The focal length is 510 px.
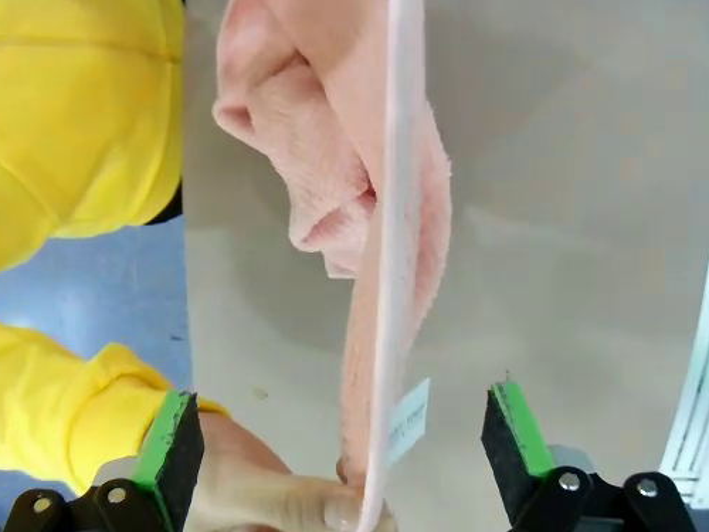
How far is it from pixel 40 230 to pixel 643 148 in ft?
2.005

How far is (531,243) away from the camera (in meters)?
0.497

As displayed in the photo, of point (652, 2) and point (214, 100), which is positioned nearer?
point (652, 2)

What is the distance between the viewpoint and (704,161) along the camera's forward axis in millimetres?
425

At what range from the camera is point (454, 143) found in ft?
1.635

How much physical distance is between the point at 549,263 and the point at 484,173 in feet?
0.366

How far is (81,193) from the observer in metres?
0.487

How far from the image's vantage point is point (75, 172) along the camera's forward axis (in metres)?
0.463

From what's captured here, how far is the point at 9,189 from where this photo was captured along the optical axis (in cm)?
39.2

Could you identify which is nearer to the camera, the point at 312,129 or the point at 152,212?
the point at 312,129

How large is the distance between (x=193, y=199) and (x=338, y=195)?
25.2 centimetres

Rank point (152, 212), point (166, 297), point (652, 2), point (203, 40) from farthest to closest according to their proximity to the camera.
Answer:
point (166, 297) → point (152, 212) → point (203, 40) → point (652, 2)

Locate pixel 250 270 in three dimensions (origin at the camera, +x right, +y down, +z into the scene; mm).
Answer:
(-122, 5, 596)

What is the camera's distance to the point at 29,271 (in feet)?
6.317

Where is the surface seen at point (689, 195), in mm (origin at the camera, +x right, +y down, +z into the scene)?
(336, -69, 437)

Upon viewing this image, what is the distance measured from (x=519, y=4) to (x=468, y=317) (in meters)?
0.326

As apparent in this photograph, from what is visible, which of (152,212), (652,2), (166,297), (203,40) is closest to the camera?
(652,2)

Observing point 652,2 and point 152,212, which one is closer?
point 652,2

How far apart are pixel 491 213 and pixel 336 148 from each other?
17.5cm

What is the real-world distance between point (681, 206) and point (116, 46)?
23.72 inches

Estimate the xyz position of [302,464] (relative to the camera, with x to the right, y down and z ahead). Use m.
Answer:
(-0.067, 0.258, 0.634)

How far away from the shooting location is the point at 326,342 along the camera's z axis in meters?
0.586

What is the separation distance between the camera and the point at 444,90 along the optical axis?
489 mm
